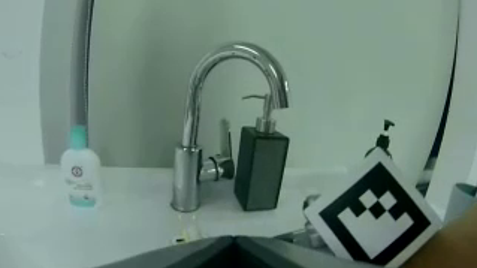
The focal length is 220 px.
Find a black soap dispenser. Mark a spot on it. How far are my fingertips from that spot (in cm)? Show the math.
Where the fingertips would meet: at (252, 234), depth: about 11.0 cm
Black soap dispenser: at (262, 154), depth: about 34.0 cm
Ahead = object depth - fingertip depth = 34.0 - 11.0 = 23.0 cm
Right of the fingertips: about 3.1 cm
Down from the fingertips: about -1.7 cm
Straight-line distance = sqrt(ahead^2 + right^2 + down^2) = sqrt(23.0^2 + 3.1^2 + (-1.7)^2) = 23.3 cm
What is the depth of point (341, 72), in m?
0.663
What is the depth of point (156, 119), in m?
0.537
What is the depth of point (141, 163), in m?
0.552
